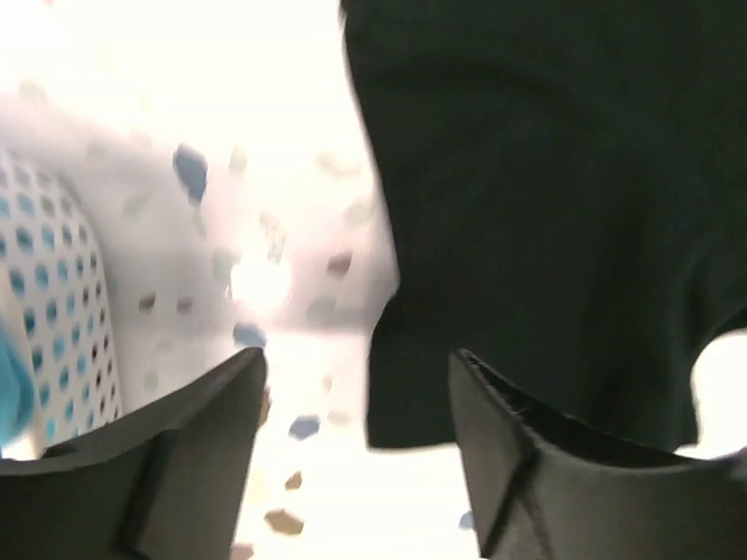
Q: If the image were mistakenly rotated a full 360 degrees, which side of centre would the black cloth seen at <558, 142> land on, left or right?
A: Right.
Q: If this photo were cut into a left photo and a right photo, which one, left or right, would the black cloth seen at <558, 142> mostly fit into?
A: Right.
